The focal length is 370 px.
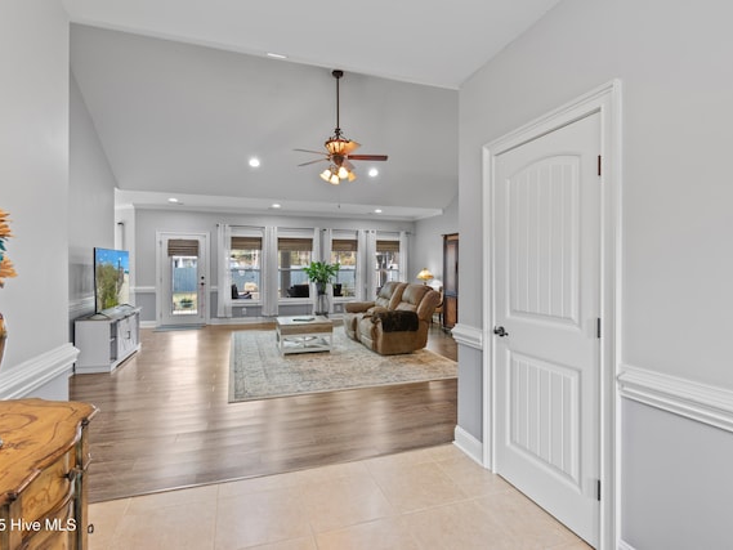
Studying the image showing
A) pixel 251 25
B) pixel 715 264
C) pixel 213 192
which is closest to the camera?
pixel 715 264

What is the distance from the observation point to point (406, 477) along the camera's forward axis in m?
2.39

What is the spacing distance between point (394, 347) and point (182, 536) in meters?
3.95

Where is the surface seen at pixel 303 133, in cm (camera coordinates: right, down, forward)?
(-101, -228, 601)

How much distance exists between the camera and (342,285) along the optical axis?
381 inches

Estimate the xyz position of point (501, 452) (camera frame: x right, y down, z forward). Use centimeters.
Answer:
(87, 114, 238)

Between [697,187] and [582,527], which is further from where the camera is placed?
[582,527]

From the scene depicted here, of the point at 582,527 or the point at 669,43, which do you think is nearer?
the point at 669,43

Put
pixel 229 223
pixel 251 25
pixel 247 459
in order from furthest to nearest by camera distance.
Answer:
1. pixel 229 223
2. pixel 247 459
3. pixel 251 25

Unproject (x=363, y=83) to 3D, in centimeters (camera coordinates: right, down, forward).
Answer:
(-3, -270, 524)

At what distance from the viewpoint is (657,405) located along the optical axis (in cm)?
147

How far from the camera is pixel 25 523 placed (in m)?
0.79

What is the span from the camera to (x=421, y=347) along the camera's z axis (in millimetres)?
5786

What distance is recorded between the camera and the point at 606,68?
1.67 m

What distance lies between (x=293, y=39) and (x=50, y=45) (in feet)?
3.98

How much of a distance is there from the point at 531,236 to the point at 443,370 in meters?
3.09

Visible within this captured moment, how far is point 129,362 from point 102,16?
456cm

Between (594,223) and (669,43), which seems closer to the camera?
(669,43)

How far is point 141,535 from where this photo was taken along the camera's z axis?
188cm

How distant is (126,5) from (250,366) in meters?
4.04

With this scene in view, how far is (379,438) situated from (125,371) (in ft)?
12.1

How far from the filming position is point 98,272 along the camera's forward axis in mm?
5102

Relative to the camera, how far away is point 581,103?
69.5 inches
